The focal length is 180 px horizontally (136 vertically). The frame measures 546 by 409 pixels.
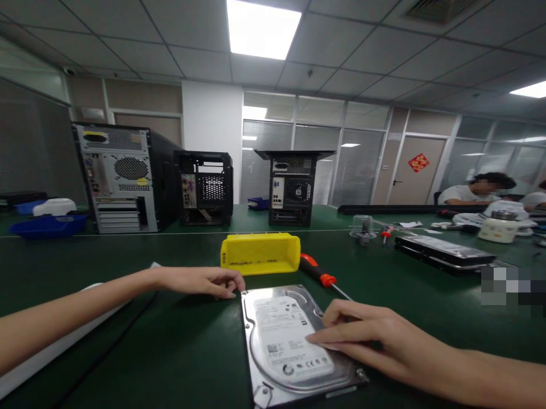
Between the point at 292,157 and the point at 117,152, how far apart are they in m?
0.540

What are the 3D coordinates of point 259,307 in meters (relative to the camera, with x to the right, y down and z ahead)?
(-0.018, 0.182, 0.237)

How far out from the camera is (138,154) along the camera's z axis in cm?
51.4

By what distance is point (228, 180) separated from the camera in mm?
656

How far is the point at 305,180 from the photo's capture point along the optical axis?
0.656 m

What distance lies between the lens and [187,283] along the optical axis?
8.93 inches

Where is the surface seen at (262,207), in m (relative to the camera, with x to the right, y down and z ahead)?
(-0.058, 0.023, 0.995)

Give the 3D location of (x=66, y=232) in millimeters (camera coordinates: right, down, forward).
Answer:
(-615, 111, 515)

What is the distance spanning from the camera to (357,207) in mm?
992

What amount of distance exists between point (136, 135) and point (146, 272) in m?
0.526

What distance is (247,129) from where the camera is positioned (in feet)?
11.428

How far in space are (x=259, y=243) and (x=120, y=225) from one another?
50.0 centimetres

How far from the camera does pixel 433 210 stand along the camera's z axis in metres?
1.173

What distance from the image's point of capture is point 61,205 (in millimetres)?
729

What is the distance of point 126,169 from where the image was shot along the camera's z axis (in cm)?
52.0
